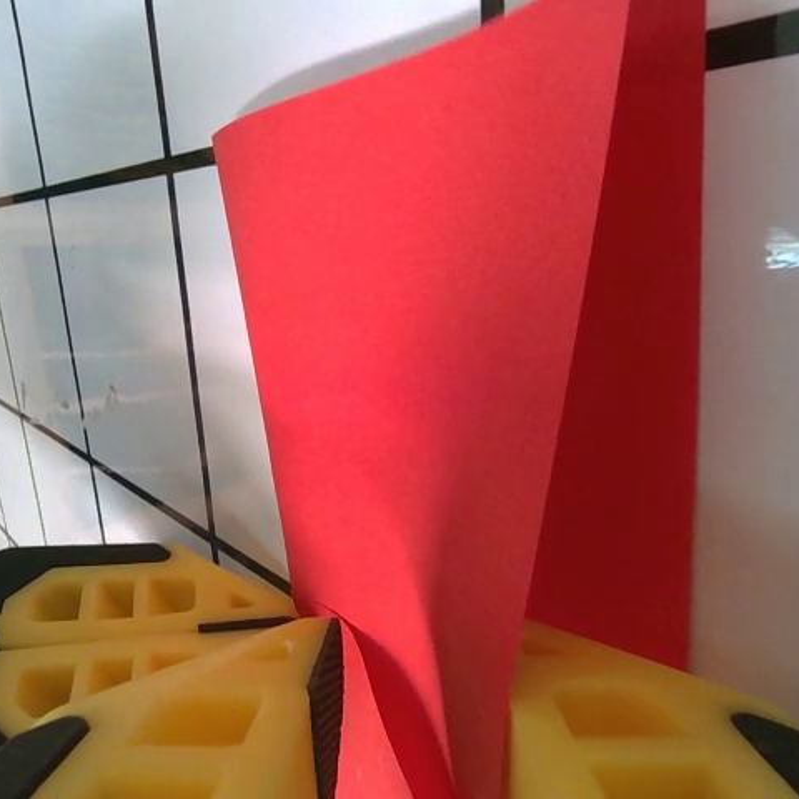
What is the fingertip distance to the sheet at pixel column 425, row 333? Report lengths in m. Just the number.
0.045
